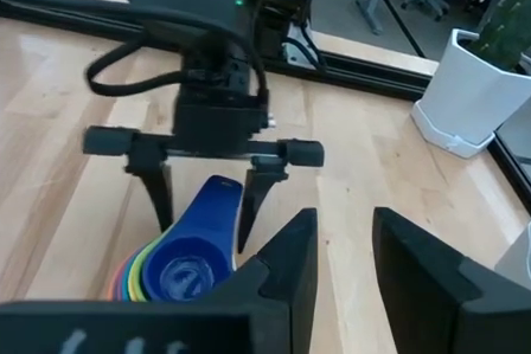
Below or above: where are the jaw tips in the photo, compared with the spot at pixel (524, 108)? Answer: below
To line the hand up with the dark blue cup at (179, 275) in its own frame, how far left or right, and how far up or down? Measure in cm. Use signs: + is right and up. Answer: -9.1, -9.9
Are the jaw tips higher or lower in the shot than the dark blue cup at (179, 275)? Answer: higher
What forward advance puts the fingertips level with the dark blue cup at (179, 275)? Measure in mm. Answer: 105
